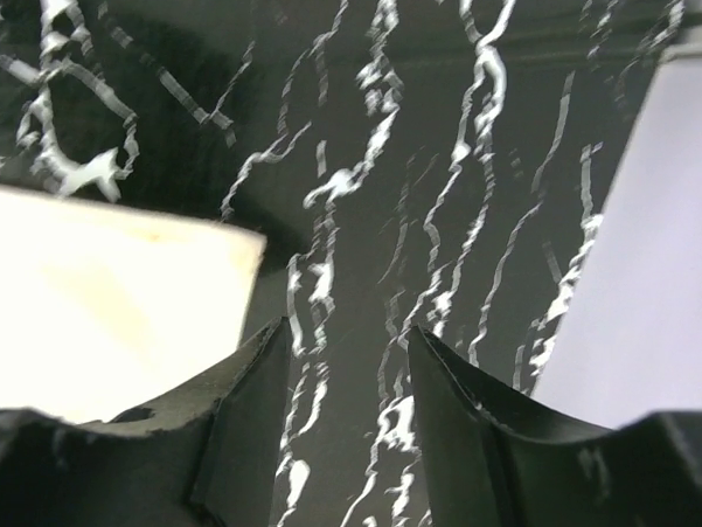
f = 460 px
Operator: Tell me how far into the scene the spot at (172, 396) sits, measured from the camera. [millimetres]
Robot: 86 millimetres
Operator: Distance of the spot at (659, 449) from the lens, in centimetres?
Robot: 3.3 centimetres
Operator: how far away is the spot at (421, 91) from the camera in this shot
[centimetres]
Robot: 17.6 centimetres
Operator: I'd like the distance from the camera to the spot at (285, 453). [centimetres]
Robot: 20.4 centimetres
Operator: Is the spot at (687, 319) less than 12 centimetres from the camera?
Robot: No
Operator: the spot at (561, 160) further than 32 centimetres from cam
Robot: No
